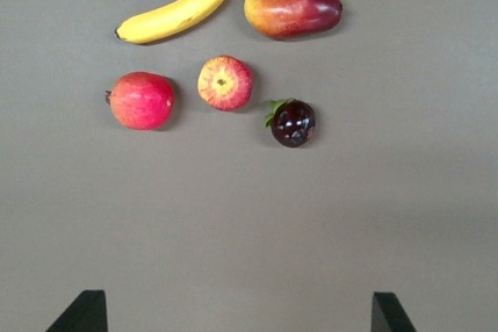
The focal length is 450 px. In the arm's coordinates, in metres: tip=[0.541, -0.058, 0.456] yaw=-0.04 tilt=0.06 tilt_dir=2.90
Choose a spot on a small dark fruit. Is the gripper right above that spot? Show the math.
Small dark fruit: pixel (290, 120)
Where the gripper would land: (278, 164)
Error right in the picture ≈ 0.018 m
Error up in the picture ≈ 0.062 m
Picture right, in the arm's axes = (cos(yaw), sin(yaw)) = (cos(-0.04), sin(-0.04)) = (0.999, -0.040)
Picture up, in the arm's axes = (-sin(yaw), cos(yaw)) = (0.040, 0.999)
Move = error right × picture right + error up × picture up = 0.018 × (0.999, -0.040) + 0.062 × (0.040, 0.999) = (0.020, 0.061) m
Goal = tip + move = (0.541, -0.058) + (0.020, 0.061) = (0.561, 0.003) m
Distance to move = √(0.020² + 0.061²) = 0.064 m
Lined up (within 0.02 m)? 0.064 ≥ 0.02, so no
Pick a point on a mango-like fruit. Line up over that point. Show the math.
Mango-like fruit: pixel (295, 9)
Where the gripper would land: (278, 164)
Error right in the picture ≈ 0.024 m
Error up in the picture ≈ 0.195 m
Picture right, in the arm's axes = (cos(yaw), sin(yaw)) = (cos(-0.04), sin(-0.04)) = (0.999, -0.040)
Picture up, in the arm's axes = (-sin(yaw), cos(yaw)) = (0.040, 0.999)
Move = error right × picture right + error up × picture up = 0.024 × (0.999, -0.040) + 0.195 × (0.040, 0.999) = (0.032, 0.194) m
Goal = tip + move = (0.541, -0.058) + (0.032, 0.194) = (0.573, 0.136) m
Distance to move = √(0.032² + 0.194²) = 0.197 m
Lined up already (within 0.02 m)? 0.197 ≥ 0.02, so no
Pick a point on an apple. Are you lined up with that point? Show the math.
Apple: pixel (225, 77)
Where the gripper would land: (278, 164)
Error right in the picture ≈ -0.062 m
Error up in the picture ≈ 0.116 m
Picture right, in the arm's axes = (cos(yaw), sin(yaw)) = (cos(-0.04), sin(-0.04)) = (0.999, -0.040)
Picture up, in the arm's axes = (-sin(yaw), cos(yaw)) = (0.040, 0.999)
Move = error right × picture right + error up × picture up = -0.062 × (0.999, -0.040) + 0.116 × (0.040, 0.999) = (-0.057, 0.118) m
Goal = tip + move = (0.541, -0.058) + (-0.057, 0.118) = (0.484, 0.060) m
Distance to move = √((-0.057)² + 0.118²) = 0.131 m
Lined up (within 0.02 m)? 0.131 ≥ 0.02, so no
